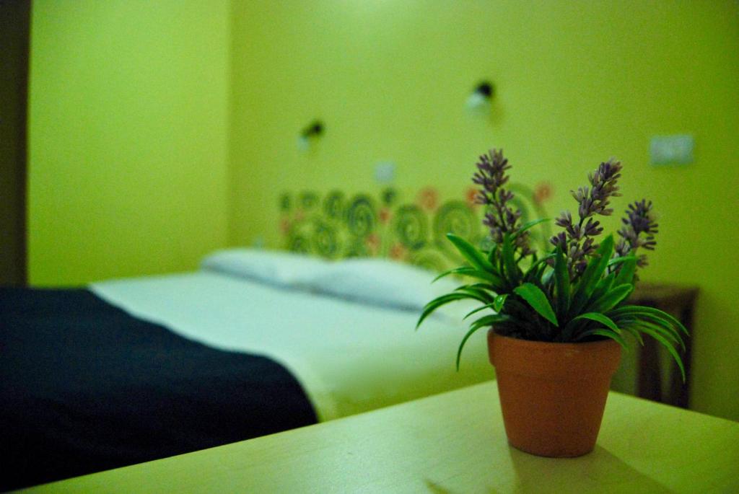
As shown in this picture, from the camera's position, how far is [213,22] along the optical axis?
1.54m

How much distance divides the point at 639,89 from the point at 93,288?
241cm

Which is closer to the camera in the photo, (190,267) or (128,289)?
(128,289)

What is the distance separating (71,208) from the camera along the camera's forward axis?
5.54ft

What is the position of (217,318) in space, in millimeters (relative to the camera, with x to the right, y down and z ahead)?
(-546, 257, 2033)

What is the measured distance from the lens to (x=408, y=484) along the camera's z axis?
67cm

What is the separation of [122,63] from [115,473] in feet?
3.63

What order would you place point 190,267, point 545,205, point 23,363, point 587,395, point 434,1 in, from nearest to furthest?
point 587,395 < point 23,363 < point 545,205 < point 434,1 < point 190,267

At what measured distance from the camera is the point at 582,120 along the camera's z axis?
5.64 feet

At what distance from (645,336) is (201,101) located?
182cm

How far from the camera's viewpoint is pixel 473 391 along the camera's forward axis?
3.42 feet

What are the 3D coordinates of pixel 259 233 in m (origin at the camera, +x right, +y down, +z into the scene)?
(-0.74, -0.09, 3.81)

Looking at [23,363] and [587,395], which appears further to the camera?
[23,363]

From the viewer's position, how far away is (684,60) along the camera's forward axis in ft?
4.71

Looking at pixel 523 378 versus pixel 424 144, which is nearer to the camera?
pixel 523 378

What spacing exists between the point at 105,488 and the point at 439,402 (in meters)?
0.54

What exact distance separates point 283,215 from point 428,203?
134cm

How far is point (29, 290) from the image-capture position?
240 cm

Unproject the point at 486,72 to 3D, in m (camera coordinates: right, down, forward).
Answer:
(0.46, -0.69, 2.23)

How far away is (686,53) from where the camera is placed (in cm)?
143

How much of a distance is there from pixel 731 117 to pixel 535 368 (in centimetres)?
94

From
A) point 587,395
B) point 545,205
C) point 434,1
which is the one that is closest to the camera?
point 587,395

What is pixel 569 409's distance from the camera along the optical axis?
74cm
